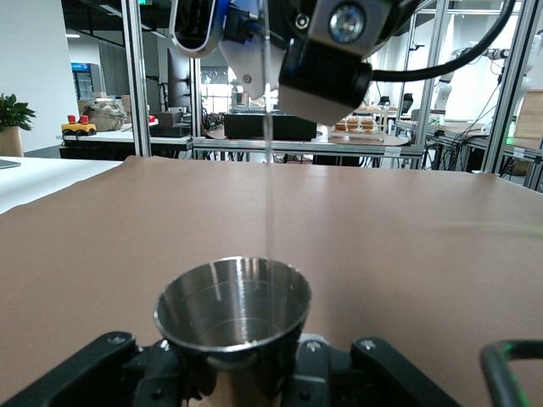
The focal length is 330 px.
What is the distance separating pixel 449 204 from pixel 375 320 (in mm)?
500

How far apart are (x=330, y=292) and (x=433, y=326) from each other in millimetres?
114

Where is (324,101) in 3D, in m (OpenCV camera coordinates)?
(0.028, -0.058, 0.180)

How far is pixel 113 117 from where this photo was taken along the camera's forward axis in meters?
1.947

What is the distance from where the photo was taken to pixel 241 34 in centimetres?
22.6

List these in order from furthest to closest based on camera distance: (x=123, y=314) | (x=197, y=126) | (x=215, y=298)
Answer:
(x=197, y=126) > (x=123, y=314) > (x=215, y=298)

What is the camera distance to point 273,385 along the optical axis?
114 millimetres

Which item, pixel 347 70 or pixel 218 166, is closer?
pixel 347 70

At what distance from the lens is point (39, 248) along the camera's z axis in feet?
1.559

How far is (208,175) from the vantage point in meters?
0.913

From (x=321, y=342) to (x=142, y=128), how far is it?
1.100 meters

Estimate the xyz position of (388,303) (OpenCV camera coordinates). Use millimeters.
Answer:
(130, 110, 375)

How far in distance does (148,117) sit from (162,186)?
1.328 feet

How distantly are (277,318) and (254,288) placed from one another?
0.058ft

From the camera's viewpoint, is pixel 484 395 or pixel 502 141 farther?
pixel 502 141

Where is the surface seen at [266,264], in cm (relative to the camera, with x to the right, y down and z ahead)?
(-0.4, 2.8, 16.1)

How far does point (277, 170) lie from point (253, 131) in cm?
74.7

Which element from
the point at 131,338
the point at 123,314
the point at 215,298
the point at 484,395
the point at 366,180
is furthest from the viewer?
the point at 366,180

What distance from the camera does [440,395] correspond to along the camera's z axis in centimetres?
9.6

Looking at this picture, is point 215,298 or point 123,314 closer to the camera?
point 215,298

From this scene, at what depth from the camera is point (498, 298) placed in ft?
1.276

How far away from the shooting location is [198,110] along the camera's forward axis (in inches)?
65.62

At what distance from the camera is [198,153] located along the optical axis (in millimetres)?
1705
